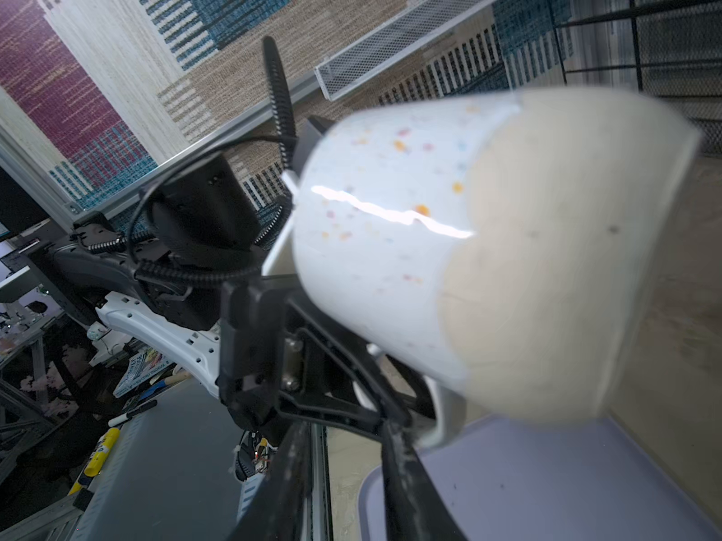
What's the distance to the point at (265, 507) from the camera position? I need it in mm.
about 61 mm
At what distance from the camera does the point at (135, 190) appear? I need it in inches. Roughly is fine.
about 22 in
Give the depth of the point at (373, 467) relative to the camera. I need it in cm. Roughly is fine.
about 38 cm
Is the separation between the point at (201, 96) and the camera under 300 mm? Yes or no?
no
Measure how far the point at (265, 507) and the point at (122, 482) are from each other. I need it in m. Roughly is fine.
about 0.75 m
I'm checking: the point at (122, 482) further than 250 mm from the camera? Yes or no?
yes
